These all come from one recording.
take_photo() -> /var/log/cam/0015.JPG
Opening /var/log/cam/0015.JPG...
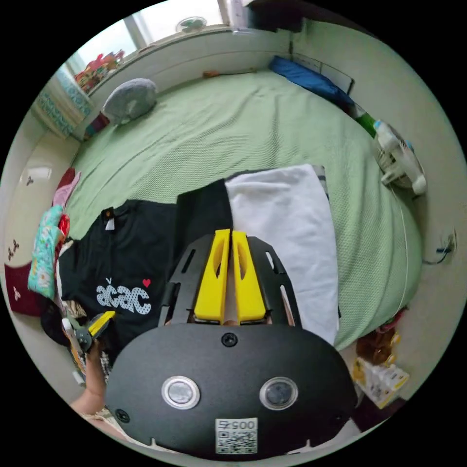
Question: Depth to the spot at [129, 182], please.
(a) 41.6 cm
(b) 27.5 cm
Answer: (a)

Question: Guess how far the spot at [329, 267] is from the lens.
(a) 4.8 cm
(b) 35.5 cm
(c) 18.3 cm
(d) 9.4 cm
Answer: (c)

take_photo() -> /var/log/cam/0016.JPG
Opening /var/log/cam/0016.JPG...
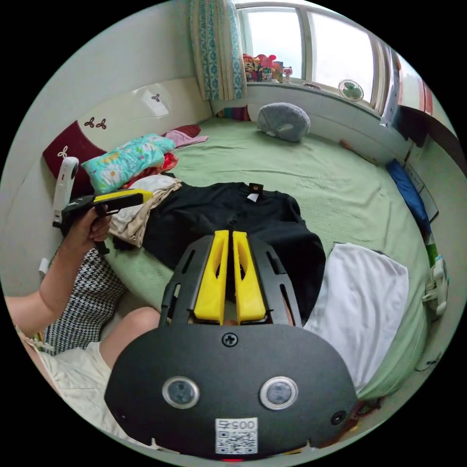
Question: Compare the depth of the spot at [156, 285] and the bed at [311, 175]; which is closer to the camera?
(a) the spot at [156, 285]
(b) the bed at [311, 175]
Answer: (a)

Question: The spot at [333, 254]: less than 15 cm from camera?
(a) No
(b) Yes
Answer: (a)

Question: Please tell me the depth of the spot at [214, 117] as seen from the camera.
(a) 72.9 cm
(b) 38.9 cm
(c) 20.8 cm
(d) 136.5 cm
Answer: (d)

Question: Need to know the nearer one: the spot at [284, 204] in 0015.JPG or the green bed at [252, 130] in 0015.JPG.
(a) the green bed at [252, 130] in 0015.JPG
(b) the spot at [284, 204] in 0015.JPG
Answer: (b)

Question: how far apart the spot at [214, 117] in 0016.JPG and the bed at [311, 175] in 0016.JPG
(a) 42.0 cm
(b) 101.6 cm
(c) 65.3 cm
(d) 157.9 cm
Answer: (d)

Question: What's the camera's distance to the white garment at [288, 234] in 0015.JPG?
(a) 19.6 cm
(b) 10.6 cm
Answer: (a)

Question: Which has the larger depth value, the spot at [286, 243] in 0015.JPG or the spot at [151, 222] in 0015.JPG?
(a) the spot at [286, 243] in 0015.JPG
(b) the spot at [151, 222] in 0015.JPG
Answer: (b)

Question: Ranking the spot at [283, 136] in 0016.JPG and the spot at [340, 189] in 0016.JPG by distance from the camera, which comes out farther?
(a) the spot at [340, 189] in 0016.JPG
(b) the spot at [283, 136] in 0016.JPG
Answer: (b)

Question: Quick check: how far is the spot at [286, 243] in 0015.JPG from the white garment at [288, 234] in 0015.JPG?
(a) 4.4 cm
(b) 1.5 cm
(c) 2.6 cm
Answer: (b)

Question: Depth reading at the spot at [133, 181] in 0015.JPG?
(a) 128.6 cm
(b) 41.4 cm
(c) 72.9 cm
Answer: (b)

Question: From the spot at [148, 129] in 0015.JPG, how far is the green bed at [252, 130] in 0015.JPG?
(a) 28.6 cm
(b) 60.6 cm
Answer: (b)

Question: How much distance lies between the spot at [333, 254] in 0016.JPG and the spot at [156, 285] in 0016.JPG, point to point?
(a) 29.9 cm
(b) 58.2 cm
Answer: (b)

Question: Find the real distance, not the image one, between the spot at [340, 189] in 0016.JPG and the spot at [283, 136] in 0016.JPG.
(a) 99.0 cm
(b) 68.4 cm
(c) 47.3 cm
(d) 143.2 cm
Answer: (b)

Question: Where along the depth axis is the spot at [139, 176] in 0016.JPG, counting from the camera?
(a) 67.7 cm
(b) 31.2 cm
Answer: (a)

